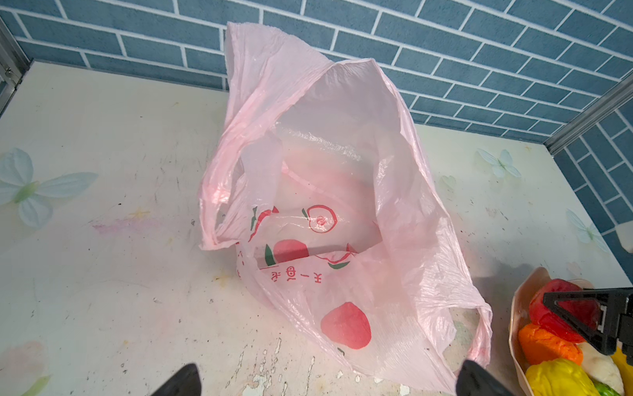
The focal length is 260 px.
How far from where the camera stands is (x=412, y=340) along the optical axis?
24.9 centimetres

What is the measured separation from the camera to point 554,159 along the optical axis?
0.754 m

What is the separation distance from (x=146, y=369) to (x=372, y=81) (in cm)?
35.4

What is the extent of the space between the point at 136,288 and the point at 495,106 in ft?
2.586

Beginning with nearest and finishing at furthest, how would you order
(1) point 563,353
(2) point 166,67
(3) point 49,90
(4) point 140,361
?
(4) point 140,361
(1) point 563,353
(3) point 49,90
(2) point 166,67

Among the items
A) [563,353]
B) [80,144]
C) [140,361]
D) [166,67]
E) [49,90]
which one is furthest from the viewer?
[166,67]

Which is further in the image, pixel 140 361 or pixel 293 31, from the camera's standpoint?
pixel 293 31

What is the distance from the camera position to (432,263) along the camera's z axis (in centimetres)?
26.9

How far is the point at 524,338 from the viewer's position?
1.117ft

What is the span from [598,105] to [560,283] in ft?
1.961

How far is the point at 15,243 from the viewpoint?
312 mm

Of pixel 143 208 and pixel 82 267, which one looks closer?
pixel 82 267

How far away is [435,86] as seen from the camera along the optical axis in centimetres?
58.0

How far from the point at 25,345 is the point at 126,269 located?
10.2 centimetres

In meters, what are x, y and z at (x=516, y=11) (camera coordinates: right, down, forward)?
(0.352, -0.303, 0.475)

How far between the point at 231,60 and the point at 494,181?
61.8 cm

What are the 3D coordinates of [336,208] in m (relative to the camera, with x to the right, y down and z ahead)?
(0.033, 0.019, 0.437)

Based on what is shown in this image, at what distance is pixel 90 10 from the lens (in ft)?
1.411

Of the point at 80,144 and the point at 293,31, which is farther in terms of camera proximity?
the point at 293,31

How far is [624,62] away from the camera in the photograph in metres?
0.578

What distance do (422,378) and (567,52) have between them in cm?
67.6

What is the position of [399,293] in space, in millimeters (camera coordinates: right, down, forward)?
(93, 101, 283)

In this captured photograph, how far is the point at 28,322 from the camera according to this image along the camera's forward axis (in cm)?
27.6
